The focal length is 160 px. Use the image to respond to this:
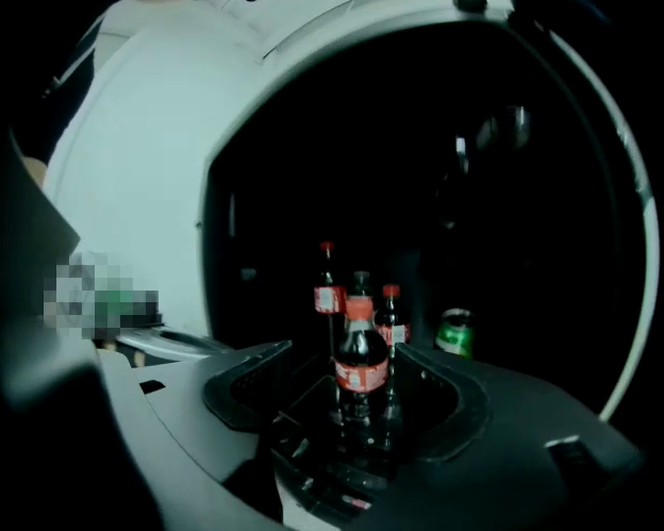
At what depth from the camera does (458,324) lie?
179 millimetres

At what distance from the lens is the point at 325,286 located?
0.286 meters

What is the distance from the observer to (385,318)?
249 mm

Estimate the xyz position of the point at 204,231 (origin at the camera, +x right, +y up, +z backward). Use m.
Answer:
(-0.173, 0.046, -0.184)

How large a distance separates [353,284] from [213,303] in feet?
0.812

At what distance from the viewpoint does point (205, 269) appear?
0.619 feet

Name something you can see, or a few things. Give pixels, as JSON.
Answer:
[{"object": "cola bottle", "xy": [362, 370]}]

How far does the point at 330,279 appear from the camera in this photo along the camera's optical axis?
28.9cm

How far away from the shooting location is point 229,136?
150 millimetres

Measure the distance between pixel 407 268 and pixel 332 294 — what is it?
151mm

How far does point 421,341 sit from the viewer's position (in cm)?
25.5

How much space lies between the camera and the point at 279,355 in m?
0.077

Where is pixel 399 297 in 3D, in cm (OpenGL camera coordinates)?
(11.3, -5.4, -25.6)

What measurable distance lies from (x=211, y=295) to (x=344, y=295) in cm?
21.6
